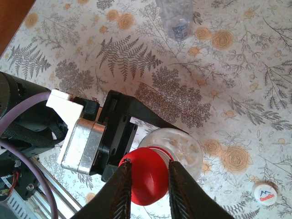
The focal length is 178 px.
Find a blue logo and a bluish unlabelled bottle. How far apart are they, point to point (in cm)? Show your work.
Blue logo: pixel (265, 193), depth ≈ 27.3 cm
Bluish unlabelled bottle: pixel (176, 18), depth ≈ 28.8 cm
Offset across the image ≈ 31.0 cm
Depth offset = 28.8 − 27.3 = 1.5 cm
Total distance = √(offset across the image² + depth offset²) = √(31.0² + 1.5²) = 31.0 cm
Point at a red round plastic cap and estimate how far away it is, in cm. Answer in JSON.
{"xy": [148, 180], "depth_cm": 9.3}
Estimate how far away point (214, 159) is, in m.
0.312
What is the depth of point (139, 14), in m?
0.396
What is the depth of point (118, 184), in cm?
6.7
